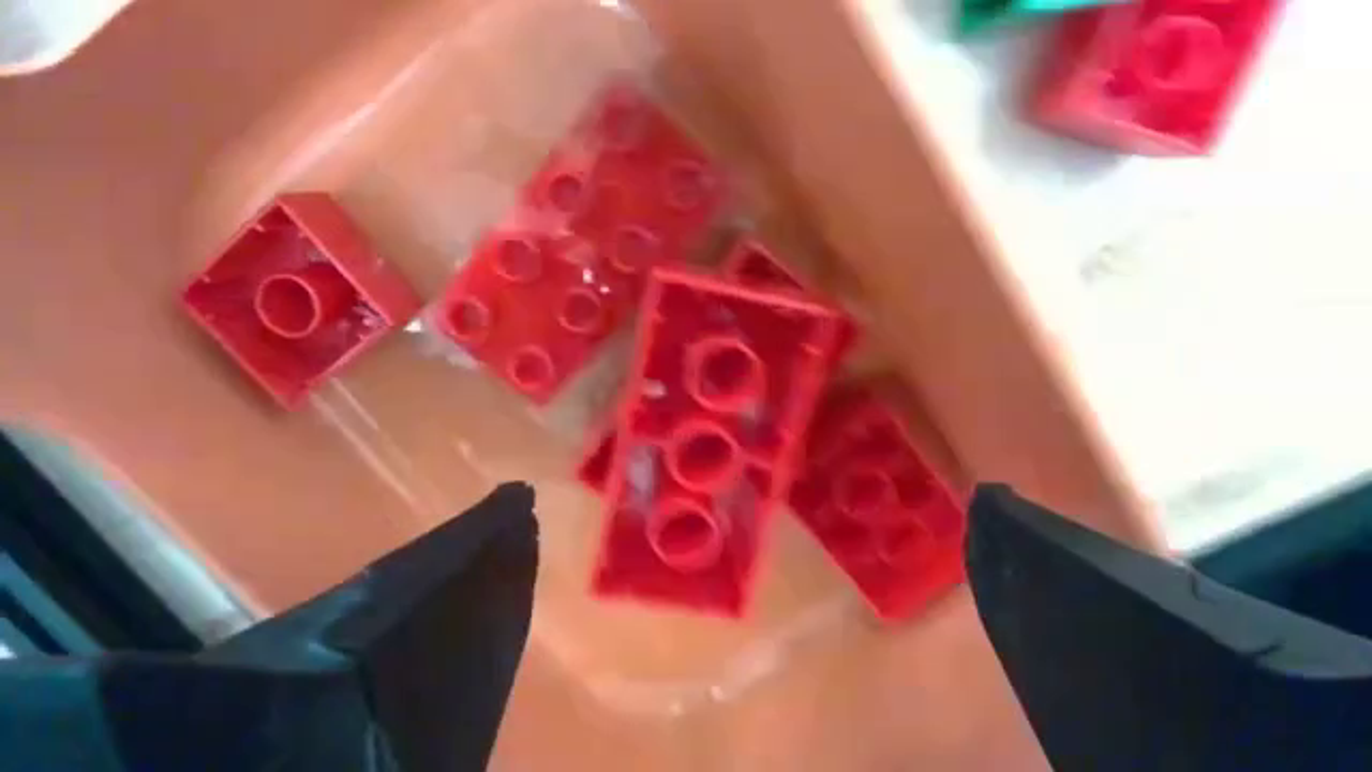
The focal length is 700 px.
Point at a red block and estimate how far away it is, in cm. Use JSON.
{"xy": [296, 299], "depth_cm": 14.1}
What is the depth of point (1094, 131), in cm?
14.3
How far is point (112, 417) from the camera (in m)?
0.120
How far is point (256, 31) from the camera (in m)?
0.118
